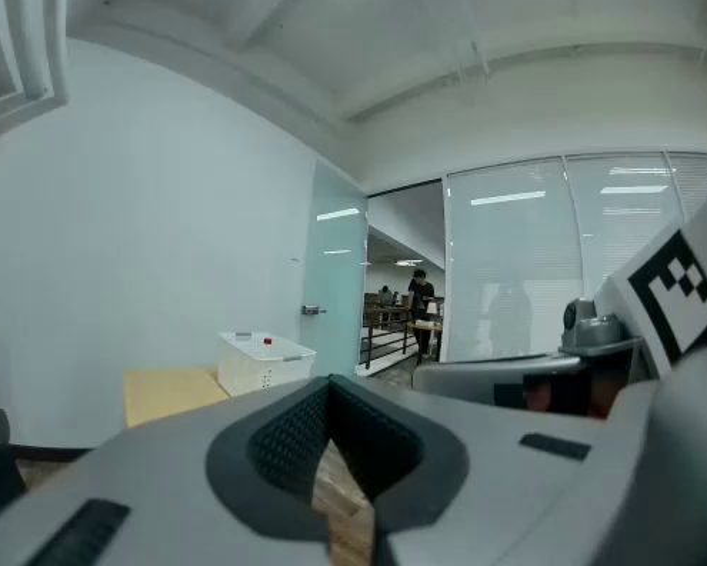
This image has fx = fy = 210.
In the comparison between the spot at (290, 109) and the spot at (210, 302), the closer to the camera is the spot at (210, 302).
In the comparison between the spot at (457, 379) and the spot at (192, 237), the closer to the camera is the spot at (457, 379).
In the comparison between the spot at (166, 210) and the spot at (286, 175), the closer to the camera is the spot at (166, 210).
